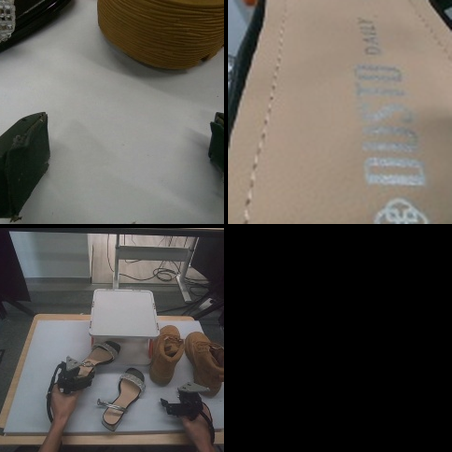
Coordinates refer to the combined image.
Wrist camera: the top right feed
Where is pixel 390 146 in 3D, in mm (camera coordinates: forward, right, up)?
(74, 9, -6)

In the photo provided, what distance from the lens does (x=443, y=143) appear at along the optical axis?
0.247 ft

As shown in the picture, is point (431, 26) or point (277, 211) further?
point (431, 26)

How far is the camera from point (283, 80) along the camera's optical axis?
8.5cm

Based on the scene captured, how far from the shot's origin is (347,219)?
63 millimetres

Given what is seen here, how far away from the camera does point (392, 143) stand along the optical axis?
0.075 meters

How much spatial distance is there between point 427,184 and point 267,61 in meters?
0.042

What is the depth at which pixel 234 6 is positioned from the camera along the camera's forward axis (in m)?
0.206

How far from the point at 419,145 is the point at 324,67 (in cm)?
2.7

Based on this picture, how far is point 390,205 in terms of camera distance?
0.215 feet

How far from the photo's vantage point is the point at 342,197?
66mm

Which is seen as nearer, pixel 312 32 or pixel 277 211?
pixel 277 211

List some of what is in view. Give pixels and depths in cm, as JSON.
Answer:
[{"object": "tan insole", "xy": [374, 170], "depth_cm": 7.0}]

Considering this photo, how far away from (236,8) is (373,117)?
0.485 feet

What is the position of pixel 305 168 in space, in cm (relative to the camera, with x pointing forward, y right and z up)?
(7.0, -0.6, -0.9)

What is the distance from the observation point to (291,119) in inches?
3.05

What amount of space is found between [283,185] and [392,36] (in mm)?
48
